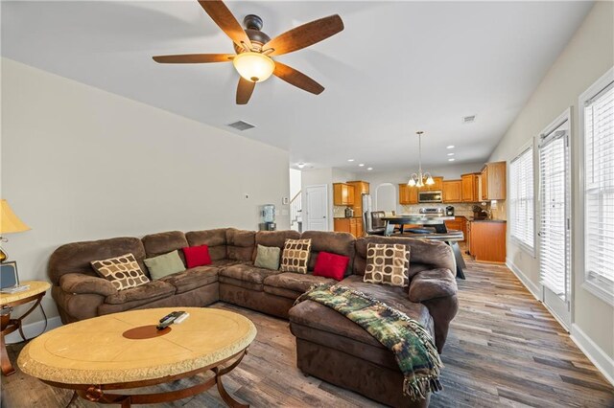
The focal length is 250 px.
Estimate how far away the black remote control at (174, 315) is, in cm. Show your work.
Edges: (159, 320), (185, 313)
Physical span across the line of sight ≈ 19.0 cm
Span in pixels = √((185 - 159)² + (320 - 313)²) = 27 px
Depth = focal length × physical span / span in pixels = 250 × 19.0 / 27 = 175.9 cm
